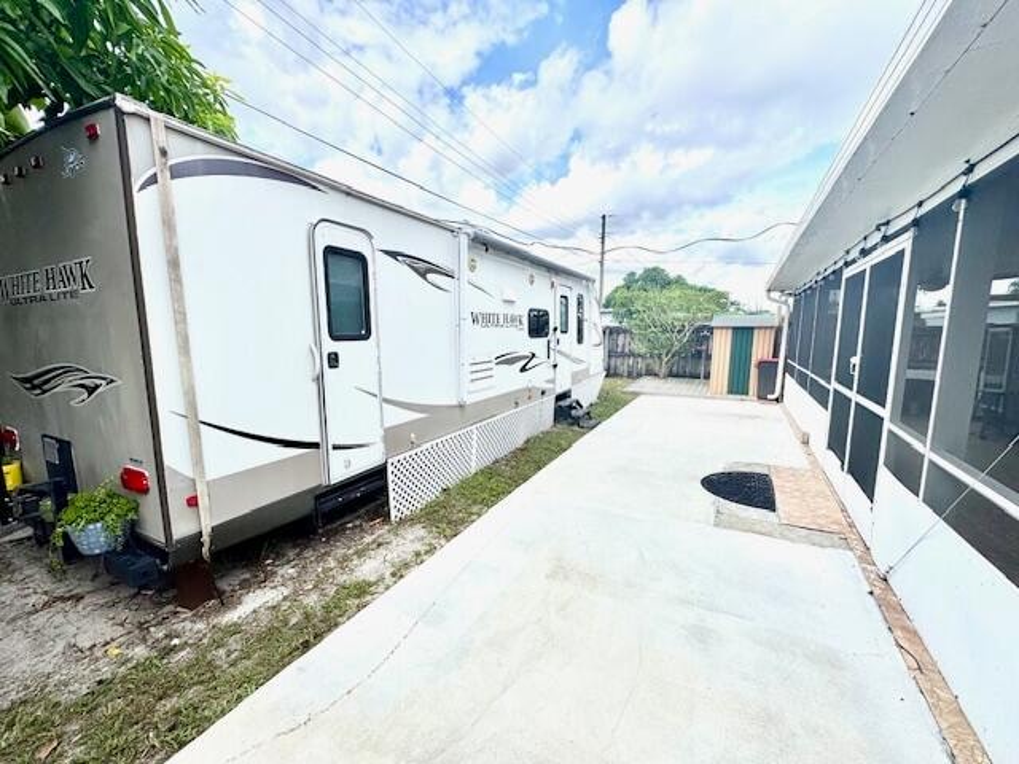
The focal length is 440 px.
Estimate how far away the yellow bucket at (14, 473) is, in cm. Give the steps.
Endpoints: (12, 460), (16, 490)
Physical span ≈ 21.7 cm
Span in pixels = √((16 - 12)² + (490 - 460)²) = 30 px
Distance from the camera = focal length × physical span / span in pixels = 440 × 21.7 / 30 = 318.3 cm
